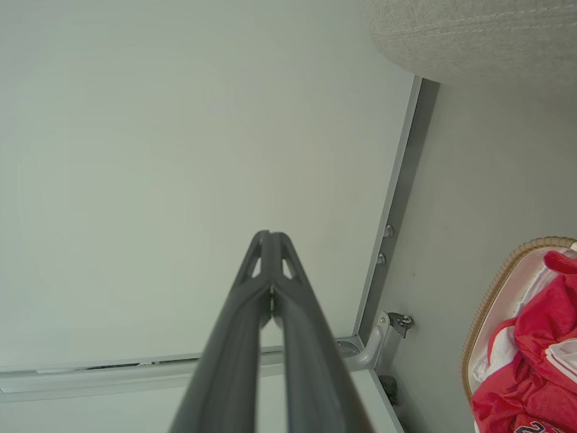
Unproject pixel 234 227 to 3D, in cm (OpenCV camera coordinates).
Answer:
(-14.1, 3.0, 75.3)

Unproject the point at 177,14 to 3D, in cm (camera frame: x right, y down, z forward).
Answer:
(-20.5, -37.5, 52.2)

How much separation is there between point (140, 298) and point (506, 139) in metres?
0.913

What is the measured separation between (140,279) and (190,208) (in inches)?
10.01

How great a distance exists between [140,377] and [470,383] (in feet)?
2.681

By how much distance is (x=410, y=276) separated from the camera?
2.768 feet

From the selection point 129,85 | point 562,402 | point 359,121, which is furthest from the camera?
point 359,121

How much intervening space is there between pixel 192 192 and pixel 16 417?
75.0 centimetres

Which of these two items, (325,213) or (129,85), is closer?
(129,85)

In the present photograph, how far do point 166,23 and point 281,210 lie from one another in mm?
466

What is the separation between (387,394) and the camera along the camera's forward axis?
36.52 inches

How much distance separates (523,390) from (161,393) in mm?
807

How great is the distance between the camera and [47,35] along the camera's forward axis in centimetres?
48.1

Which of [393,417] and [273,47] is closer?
[273,47]

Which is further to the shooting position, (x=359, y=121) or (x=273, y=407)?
(x=273, y=407)

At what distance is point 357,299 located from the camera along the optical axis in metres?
0.969

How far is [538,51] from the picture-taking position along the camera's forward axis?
17.9cm

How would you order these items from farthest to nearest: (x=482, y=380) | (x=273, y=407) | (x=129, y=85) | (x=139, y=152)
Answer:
(x=273, y=407) → (x=139, y=152) → (x=129, y=85) → (x=482, y=380)

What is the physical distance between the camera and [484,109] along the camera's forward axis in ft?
1.937

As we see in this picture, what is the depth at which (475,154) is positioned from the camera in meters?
0.621

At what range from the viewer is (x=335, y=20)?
1.899 feet

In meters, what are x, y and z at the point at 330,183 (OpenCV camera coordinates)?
(0.104, -0.081, 0.749)

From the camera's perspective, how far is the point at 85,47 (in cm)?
50.6
